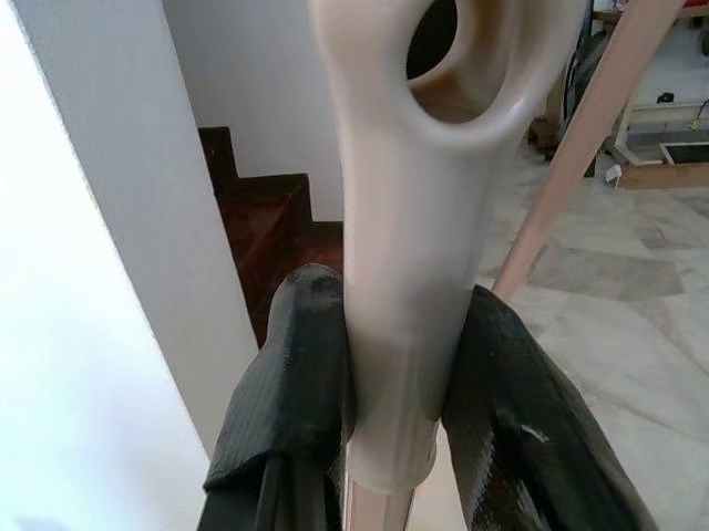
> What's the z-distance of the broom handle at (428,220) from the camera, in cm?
6.0
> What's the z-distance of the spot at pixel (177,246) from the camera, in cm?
38.2
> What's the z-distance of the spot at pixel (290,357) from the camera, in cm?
6.5
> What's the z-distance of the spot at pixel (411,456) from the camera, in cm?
9.5
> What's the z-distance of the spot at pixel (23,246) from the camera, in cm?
31.6
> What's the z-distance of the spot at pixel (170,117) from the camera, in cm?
37.0
